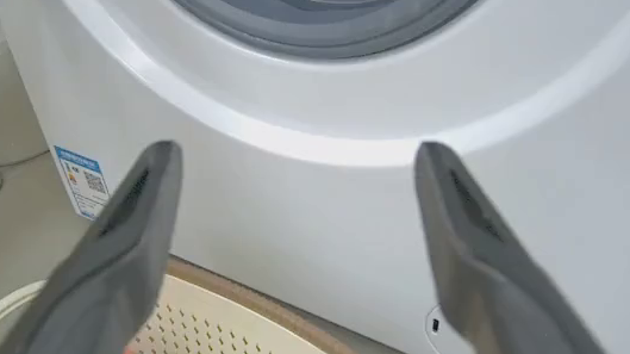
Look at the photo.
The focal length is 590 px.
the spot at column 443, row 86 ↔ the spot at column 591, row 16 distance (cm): 9.8
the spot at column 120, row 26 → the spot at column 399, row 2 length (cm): 25.6
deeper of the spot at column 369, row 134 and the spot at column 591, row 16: spot at column 369, row 134
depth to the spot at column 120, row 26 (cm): 48.8
